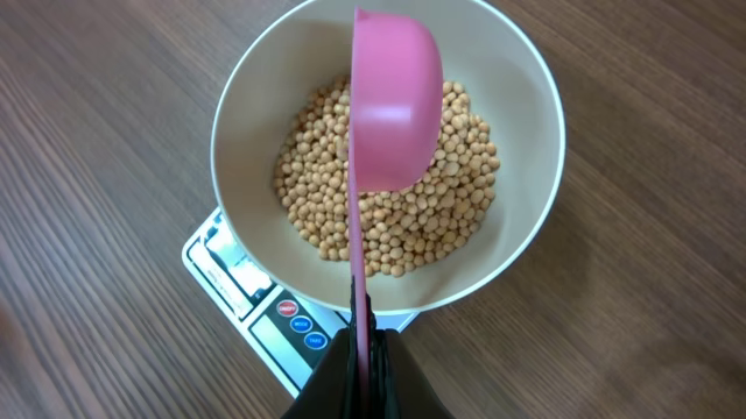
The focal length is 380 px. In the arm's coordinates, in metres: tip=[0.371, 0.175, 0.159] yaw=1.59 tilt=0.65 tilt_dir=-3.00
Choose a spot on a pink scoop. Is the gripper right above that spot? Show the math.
Pink scoop: pixel (398, 68)
Where the gripper would land: (384, 324)
Gap right in the image ~ 0.008 m
Gap up in the image ~ 0.075 m
Image right, in the arm's axes = (cos(yaw), sin(yaw)) = (cos(1.59), sin(1.59)) = (-0.019, 1.000)
Image up, in the arm's axes = (-sin(yaw), cos(yaw)) = (-1.000, -0.019)
Move = gap right * image right + gap up * image up = 0.008 * (-0.019, 1.000) + 0.075 * (-1.000, -0.019) = (-0.075, 0.007) m
Goal = tip + move = (0.371, 0.175) + (-0.075, 0.007) = (0.296, 0.182) m
Length of the move = sqrt((-0.075)**2 + 0.007**2) = 0.075 m
Lined up (within 0.02 m)? 0.075 >= 0.02, so no
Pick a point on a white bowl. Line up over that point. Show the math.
White bowl: pixel (296, 57)
Where the gripper would land: (384, 324)
Gap right in the image ~ -0.051 m
Gap up in the image ~ 0.144 m
Image right, in the arm's axes = (cos(yaw), sin(yaw)) = (cos(1.59), sin(1.59)) = (-0.019, 1.000)
Image up, in the arm's axes = (-sin(yaw), cos(yaw)) = (-1.000, -0.019)
Move = gap right * image right + gap up * image up = -0.051 * (-0.019, 1.000) + 0.144 * (-1.000, -0.019) = (-0.143, -0.054) m
Goal = tip + move = (0.371, 0.175) + (-0.143, -0.054) = (0.228, 0.121) m
Length of the move = sqrt((-0.143)**2 + (-0.054)**2) = 0.153 m
Lined up to begin with (within 0.02 m)? 0.153 >= 0.02, so no
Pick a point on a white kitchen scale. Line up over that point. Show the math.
White kitchen scale: pixel (288, 327)
Where the gripper would land: (384, 324)
Gap right in the image ~ -0.069 m
Gap up in the image ~ -0.011 m
Image right, in the arm's axes = (cos(yaw), sin(yaw)) = (cos(1.59), sin(1.59)) = (-0.019, 1.000)
Image up, in the arm's axes = (-sin(yaw), cos(yaw)) = (-1.000, -0.019)
Move = gap right * image right + gap up * image up = -0.069 * (-0.019, 1.000) + (-0.011) * (-1.000, -0.019) = (0.012, -0.069) m
Goal = tip + move = (0.371, 0.175) + (0.012, -0.069) = (0.383, 0.106) m
Length of the move = sqrt(0.012**2 + (-0.069)**2) = 0.070 m
Lined up to begin with (within 0.02 m)? 0.070 >= 0.02, so no
